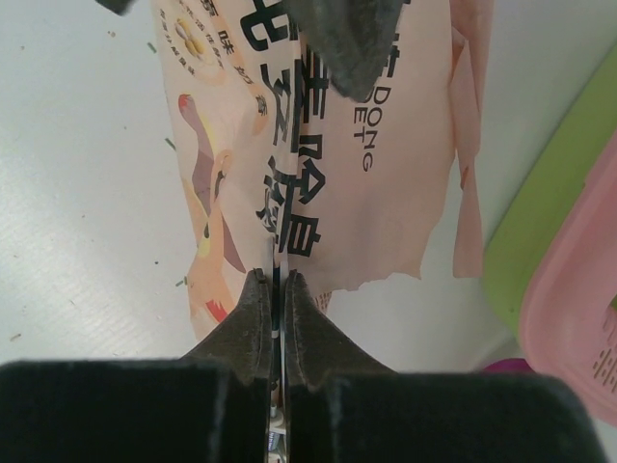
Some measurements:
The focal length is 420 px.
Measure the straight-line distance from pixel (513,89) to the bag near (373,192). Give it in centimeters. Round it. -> 26
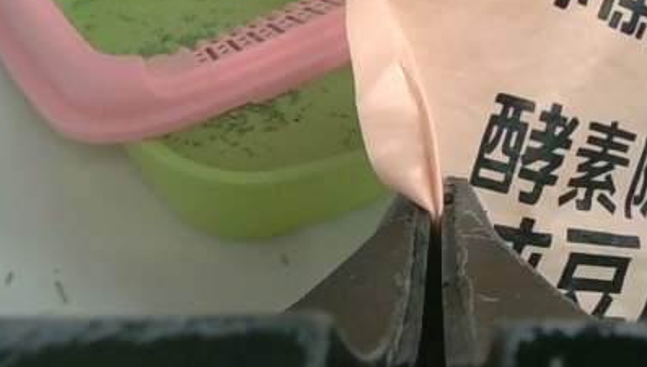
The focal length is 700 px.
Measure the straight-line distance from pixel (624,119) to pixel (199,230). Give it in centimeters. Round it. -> 32
